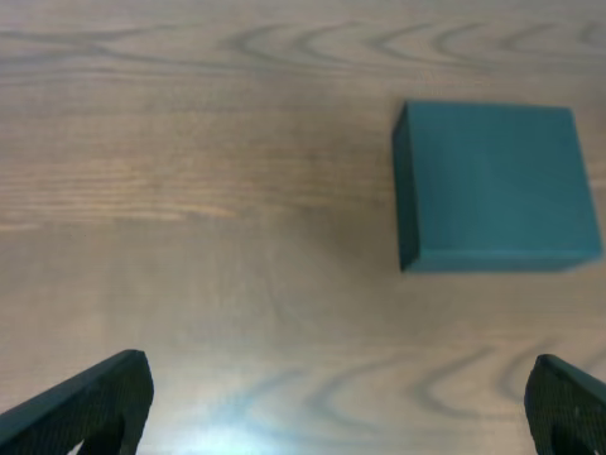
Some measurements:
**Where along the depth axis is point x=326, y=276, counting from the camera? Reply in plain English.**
Estimated at 47.5 centimetres.

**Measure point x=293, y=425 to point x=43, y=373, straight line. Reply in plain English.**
roughly 26.1 centimetres

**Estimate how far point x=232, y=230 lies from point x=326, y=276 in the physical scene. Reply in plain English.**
Approximately 12.2 centimetres.

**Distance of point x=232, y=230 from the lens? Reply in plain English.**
It's roughly 48.9 centimetres from the lens.

